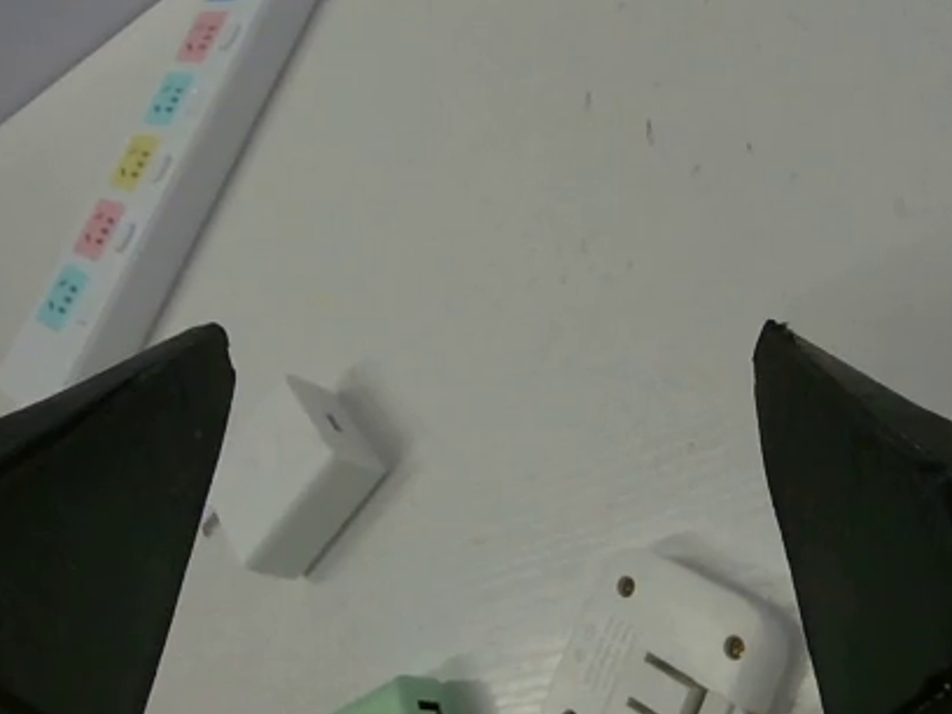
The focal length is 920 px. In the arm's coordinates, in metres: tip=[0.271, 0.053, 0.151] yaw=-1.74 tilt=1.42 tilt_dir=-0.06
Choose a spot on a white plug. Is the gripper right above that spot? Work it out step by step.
White plug: at (297, 470)
Where the gripper would land: (806, 516)
Error right in the image: about -0.172 m
Error up in the image: about 0.029 m
Image right, in the arm's axes = (cos(yaw), sin(yaw)) = (cos(-1.74), sin(-1.74)) = (-0.168, -0.986)
Image up, in the arm's axes = (-sin(yaw), cos(yaw)) = (0.986, -0.168)
Move = error right * image right + error up * image up = -0.172 * (-0.168, -0.986) + 0.029 * (0.986, -0.168) = (0.057, 0.165) m
Goal = tip + move = (0.271, 0.053) + (0.057, 0.165) = (0.328, 0.218) m
Distance to move = sqrt(0.057^2 + 0.165^2) = 0.175 m
Lined up (within 0.02 m)? 0.175 >= 0.02, so no
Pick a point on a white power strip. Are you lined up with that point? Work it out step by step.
White power strip: at (94, 311)
Where the gripper would land: (806, 516)
Error right in the image: about -0.338 m
Error up in the image: about 0.134 m
Image right, in the arm's axes = (cos(yaw), sin(yaw)) = (cos(-1.74), sin(-1.74)) = (-0.168, -0.986)
Image up, in the arm's axes = (-sin(yaw), cos(yaw)) = (0.986, -0.168)
Move = error right * image right + error up * image up = -0.338 * (-0.168, -0.986) + 0.134 * (0.986, -0.168) = (0.189, 0.311) m
Goal = tip + move = (0.271, 0.053) + (0.189, 0.311) = (0.460, 0.364) m
Distance to move = sqrt(0.189^2 + 0.311^2) = 0.364 m
Lined up (within 0.02 m)? 0.364 >= 0.02, so no
